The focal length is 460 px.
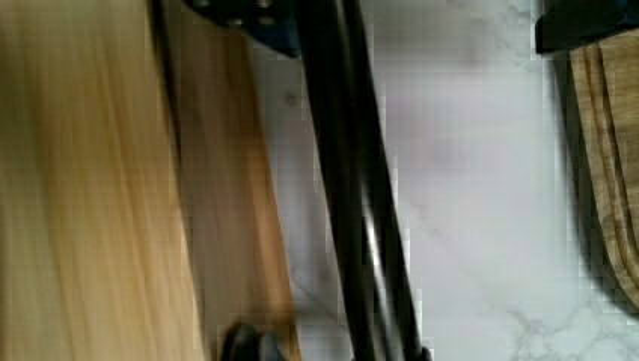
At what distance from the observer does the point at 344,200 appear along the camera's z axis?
14.2cm

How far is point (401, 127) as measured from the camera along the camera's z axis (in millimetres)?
231

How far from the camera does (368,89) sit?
147mm

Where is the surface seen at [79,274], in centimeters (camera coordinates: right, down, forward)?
(-5.5, 2.2, 10.4)

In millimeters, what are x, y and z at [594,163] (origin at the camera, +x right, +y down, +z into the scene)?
(120, -5, 209)

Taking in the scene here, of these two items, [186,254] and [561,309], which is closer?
[186,254]

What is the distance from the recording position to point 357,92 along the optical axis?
0.144 m

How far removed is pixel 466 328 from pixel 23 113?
20.4cm

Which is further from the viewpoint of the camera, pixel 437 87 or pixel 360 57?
pixel 437 87

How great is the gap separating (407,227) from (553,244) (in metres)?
0.070

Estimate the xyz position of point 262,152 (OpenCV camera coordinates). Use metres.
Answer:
(-0.031, -0.011, 0.227)

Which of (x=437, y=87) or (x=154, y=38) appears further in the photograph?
(x=437, y=87)

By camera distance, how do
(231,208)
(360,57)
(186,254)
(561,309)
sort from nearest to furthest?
1. (186,254)
2. (360,57)
3. (231,208)
4. (561,309)

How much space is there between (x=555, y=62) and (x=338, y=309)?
160 mm

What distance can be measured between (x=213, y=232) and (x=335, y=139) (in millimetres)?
47

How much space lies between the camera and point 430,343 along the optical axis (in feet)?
0.750

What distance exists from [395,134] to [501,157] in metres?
0.052

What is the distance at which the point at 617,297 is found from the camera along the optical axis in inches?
8.74

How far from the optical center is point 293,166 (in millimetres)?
234

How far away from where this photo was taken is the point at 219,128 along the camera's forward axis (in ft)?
0.560

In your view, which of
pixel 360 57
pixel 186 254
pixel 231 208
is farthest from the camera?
pixel 231 208

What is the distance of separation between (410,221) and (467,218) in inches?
1.09

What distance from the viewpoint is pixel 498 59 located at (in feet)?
0.748
